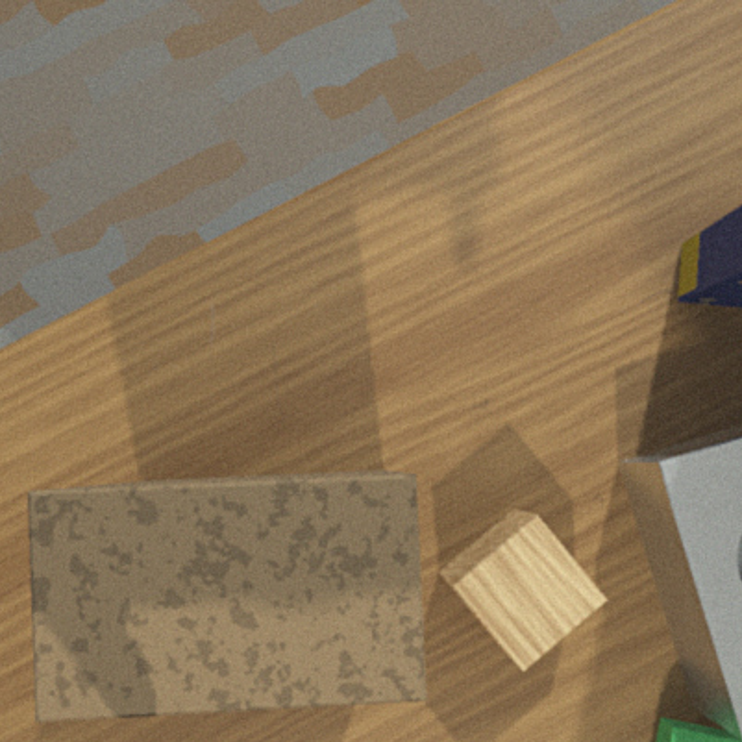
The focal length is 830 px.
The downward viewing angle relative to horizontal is 83°.
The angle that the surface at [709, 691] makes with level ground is 90°.
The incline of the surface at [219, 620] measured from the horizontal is 0°.
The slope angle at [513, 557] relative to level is 0°.
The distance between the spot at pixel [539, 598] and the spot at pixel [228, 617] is 12.3 cm.
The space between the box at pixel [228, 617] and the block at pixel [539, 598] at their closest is 1.8 cm.
